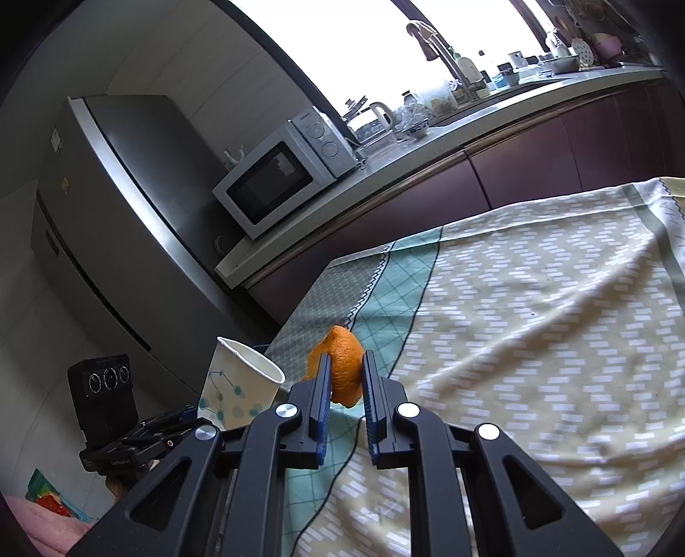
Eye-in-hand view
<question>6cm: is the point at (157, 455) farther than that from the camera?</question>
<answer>yep</answer>
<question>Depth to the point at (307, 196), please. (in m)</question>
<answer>0.769m</answer>
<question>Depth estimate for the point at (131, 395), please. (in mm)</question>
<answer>203mm</answer>
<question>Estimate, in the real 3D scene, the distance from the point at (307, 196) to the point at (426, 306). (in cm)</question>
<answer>63.0cm</answer>
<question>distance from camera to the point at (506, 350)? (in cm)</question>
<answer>16.3cm</answer>
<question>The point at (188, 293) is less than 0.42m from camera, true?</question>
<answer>nope</answer>
